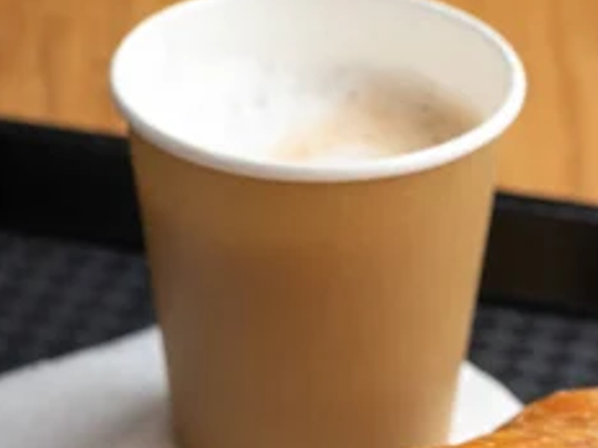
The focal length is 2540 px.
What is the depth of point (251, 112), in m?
0.512
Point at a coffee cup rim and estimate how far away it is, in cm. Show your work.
Pixel: (336, 166)
Edge pixels: (109, 83), (521, 99)
Size in pixels = sqrt((521 - 109)^2 + (99 - 83)^2) = 412 px
Real size: about 7.7 cm
Depth = focal length * real size / size in pixels = 2540 * 7.7 / 412 = 47.5 cm
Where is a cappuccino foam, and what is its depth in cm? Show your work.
Pixel: (310, 112)
Edge pixels: (166, 104), (478, 119)
Size in pixels = sqrt((478 - 166)^2 + (119 - 104)^2) = 312 px
Real size: about 6.3 cm
Depth = focal length * real size / size in pixels = 2540 * 6.3 / 312 = 51.3 cm
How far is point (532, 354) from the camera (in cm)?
57.1
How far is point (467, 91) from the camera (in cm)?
50.9
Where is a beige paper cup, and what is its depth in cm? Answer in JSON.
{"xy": [308, 240], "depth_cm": 47.9}
